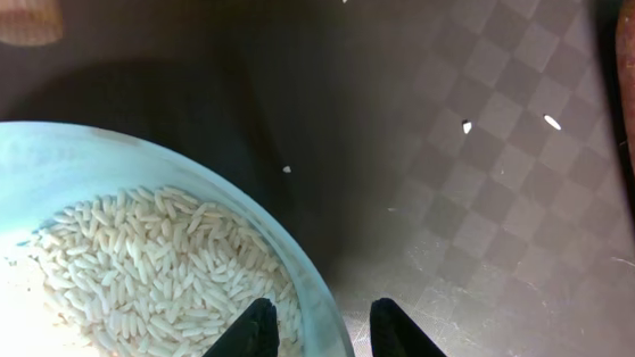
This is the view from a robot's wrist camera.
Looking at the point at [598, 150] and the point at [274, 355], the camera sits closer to the point at [274, 355].
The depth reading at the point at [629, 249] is 12.5 cm.
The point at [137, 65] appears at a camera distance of 11.0 cm.
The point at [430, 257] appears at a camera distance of 12.0 cm.
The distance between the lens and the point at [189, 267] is 10.4 cm.
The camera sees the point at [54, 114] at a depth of 10.9 cm.
